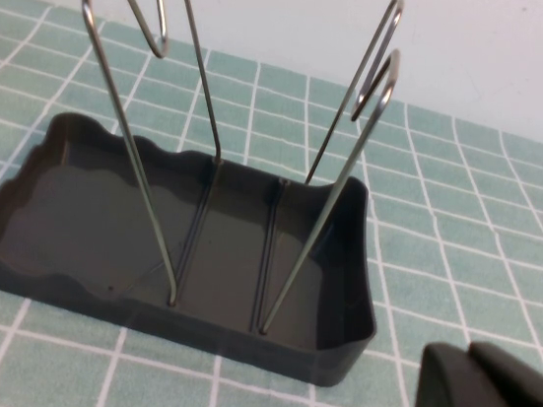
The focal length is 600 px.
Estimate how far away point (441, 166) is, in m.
0.60
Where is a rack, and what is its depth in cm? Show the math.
Location: (79, 214)
Edge pixels: (26, 159), (366, 189)
Apparent size = √((366 − 26)² + (189 − 159)²) = 341 px
Real size ≈ 24.5 cm
Depth = focal length × real size / apparent size = 600 × 24.5 / 341 = 43.1 cm
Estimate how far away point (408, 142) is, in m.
0.62
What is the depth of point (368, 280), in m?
0.37
